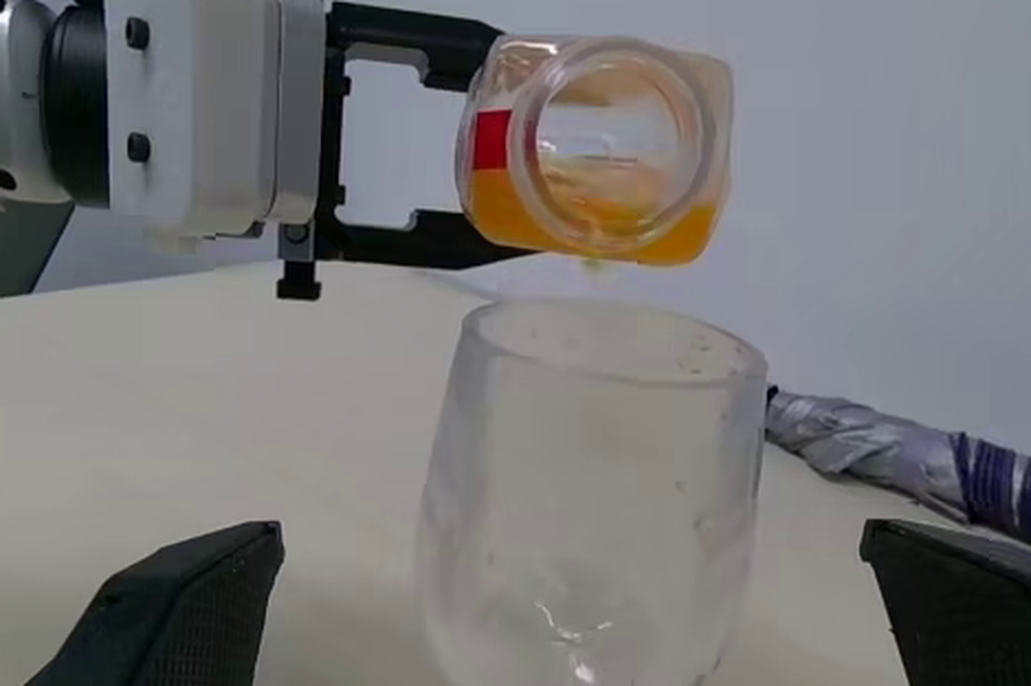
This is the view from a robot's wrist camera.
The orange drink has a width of 5.5 cm.
